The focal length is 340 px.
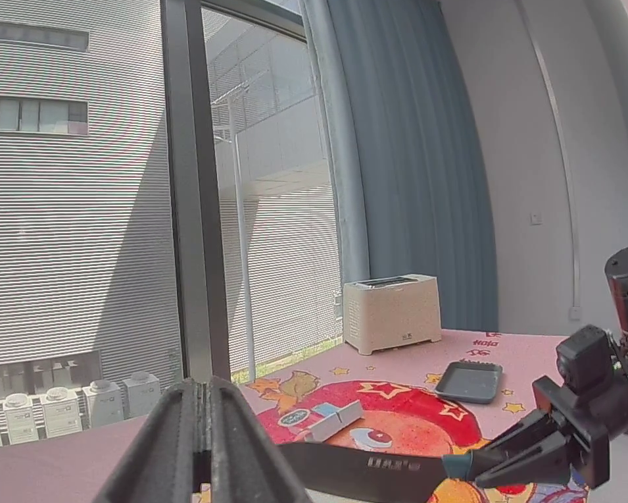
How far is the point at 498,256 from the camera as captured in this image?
112.36 inches

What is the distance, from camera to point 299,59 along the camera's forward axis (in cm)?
146.6

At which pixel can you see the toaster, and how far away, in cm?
[391,313], 87.0 cm

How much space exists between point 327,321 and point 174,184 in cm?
89.7

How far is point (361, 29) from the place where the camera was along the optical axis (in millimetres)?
1329

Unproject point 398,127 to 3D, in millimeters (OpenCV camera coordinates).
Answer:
(425, -572, 1631)

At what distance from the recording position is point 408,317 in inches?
34.81

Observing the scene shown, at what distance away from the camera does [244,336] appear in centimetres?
119.8

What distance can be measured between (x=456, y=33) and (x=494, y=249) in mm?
1818

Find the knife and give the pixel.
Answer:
(350, 471)

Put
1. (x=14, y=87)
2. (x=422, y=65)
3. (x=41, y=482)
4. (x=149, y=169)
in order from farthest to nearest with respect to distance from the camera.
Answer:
(x=422, y=65) → (x=149, y=169) → (x=14, y=87) → (x=41, y=482)

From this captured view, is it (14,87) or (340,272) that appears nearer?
(14,87)

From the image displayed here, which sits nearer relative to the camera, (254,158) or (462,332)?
(462,332)

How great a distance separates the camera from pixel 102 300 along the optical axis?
2.780 ft

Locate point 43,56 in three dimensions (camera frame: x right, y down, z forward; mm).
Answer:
(-729, -561, 667)

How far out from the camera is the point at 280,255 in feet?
4.37

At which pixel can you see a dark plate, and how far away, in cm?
(470, 380), 65.5 cm

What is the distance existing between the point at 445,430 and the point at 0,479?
610mm

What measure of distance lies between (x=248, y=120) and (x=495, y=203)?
235.2 cm

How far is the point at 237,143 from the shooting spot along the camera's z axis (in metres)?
1.18
